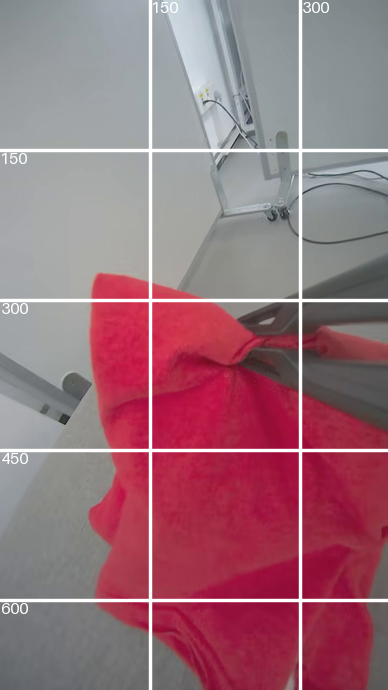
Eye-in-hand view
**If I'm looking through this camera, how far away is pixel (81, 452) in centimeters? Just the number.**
30.9

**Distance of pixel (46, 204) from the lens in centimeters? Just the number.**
51.4

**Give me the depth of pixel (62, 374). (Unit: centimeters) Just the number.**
58.6

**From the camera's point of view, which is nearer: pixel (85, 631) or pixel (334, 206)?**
pixel (85, 631)

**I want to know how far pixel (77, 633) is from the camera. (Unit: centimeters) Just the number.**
19.4

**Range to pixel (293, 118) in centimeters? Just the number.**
60.8

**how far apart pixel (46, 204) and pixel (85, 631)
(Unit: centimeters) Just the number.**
62.8

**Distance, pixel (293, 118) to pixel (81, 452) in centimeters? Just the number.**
81.6

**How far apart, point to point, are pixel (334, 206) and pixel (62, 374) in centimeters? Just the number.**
75.8

